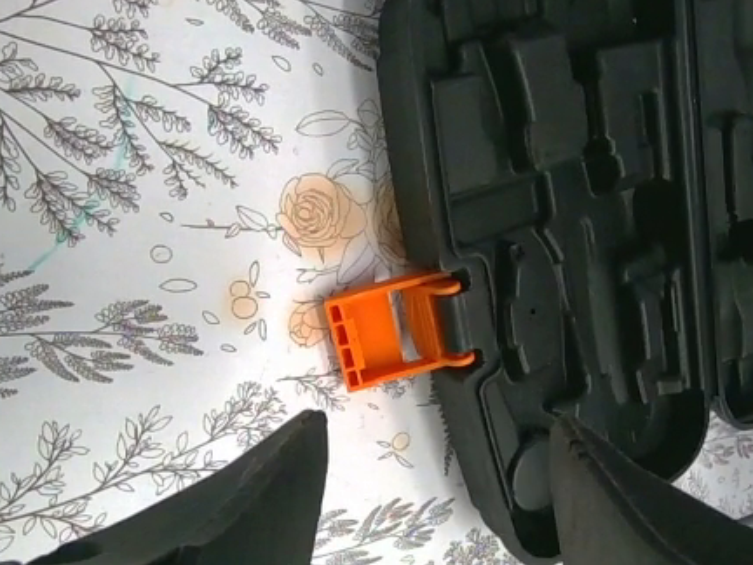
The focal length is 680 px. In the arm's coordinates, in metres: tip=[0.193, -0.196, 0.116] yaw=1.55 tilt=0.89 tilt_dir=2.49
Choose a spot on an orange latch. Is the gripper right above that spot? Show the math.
Orange latch: pixel (365, 321)
Spot straight below the gripper: (254, 343)
Offset right in the picture ≈ 0.039 m
Offset up in the picture ≈ 0.005 m
Picture right, in the arm's axes = (cos(yaw), sin(yaw)) = (cos(1.55), sin(1.55)) = (0.021, 1.000)
Picture up, in the arm's axes = (-sin(yaw), cos(yaw)) = (-1.000, 0.021)
Move = offset right × picture right + offset up × picture up = 0.039 × (0.021, 1.000) + 0.005 × (-1.000, 0.021) = (-0.004, 0.039) m
Goal = tip + move = (0.193, -0.196) + (-0.004, 0.039) = (0.189, -0.157) m
Length of the move = √((-0.004)² + 0.039²) = 0.039 m
Lined up (within 0.02 m)? 0.039 ≥ 0.02, so no
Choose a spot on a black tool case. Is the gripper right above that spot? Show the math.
Black tool case: pixel (640, 138)
Spot straight below the gripper: (254, 343)
Offset right in the picture ≈ 0.167 m
Offset up in the picture ≈ 0.075 m
Picture right, in the arm's axes = (cos(yaw), sin(yaw)) = (cos(1.55), sin(1.55)) = (0.021, 1.000)
Picture up, in the arm's axes = (-sin(yaw), cos(yaw)) = (-1.000, 0.021)
Move = offset right × picture right + offset up × picture up = 0.167 × (0.021, 1.000) + 0.075 × (-1.000, 0.021) = (-0.071, 0.169) m
Goal = tip + move = (0.193, -0.196) + (-0.071, 0.169) = (0.122, -0.027) m
Length of the move = √((-0.071)² + 0.169²) = 0.183 m
Lined up (within 0.02 m)? 0.183 ≥ 0.02, so no
